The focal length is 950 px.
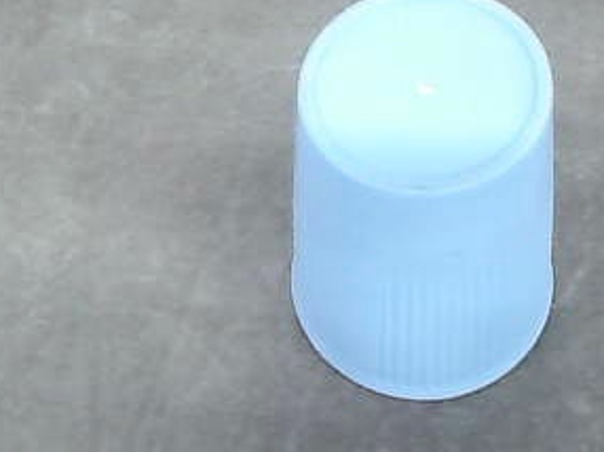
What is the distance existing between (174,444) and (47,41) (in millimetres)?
169

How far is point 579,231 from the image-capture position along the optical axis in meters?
0.314

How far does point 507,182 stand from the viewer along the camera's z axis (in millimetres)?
209

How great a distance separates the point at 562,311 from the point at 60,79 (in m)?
0.201

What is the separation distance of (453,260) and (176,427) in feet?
0.384

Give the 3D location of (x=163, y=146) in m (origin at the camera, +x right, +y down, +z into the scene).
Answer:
(-0.050, -0.029, 0.343)

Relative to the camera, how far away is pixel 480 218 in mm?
214

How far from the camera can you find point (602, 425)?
285mm

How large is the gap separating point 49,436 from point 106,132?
0.369 ft

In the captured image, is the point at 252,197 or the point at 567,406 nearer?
the point at 567,406

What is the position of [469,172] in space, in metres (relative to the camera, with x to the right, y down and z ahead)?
(0.036, -0.011, 0.205)

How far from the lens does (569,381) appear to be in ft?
0.957

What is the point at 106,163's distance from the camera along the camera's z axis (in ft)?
1.124

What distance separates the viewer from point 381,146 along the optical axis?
0.683ft

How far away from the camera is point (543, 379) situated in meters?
0.293

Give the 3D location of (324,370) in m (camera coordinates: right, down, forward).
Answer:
(0.007, 0.046, 0.301)

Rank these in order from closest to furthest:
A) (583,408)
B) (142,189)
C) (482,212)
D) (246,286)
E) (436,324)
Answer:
(482,212) < (436,324) < (583,408) < (246,286) < (142,189)

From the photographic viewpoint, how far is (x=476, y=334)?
0.858 feet

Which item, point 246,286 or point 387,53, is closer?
point 387,53

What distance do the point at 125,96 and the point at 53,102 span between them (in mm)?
27

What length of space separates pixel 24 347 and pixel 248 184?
9.3 cm

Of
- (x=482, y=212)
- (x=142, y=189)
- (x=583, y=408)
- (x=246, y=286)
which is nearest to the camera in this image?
(x=482, y=212)

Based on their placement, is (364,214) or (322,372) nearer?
(364,214)
